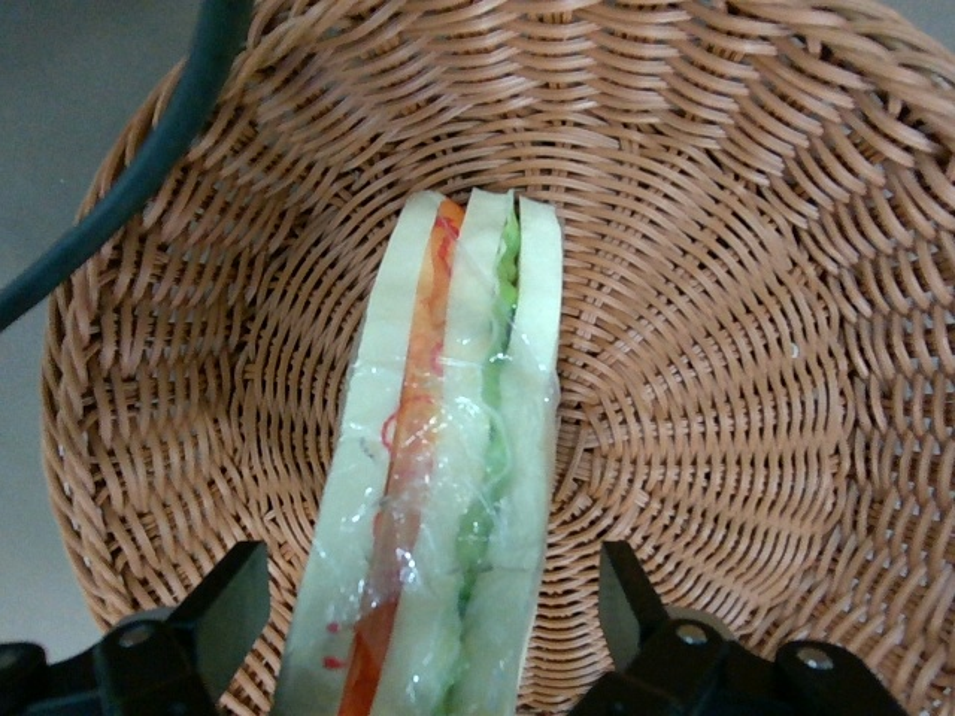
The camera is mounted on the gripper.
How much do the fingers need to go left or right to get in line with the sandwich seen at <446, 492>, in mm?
5mm to the right.
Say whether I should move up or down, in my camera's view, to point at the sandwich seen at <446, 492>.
Up.
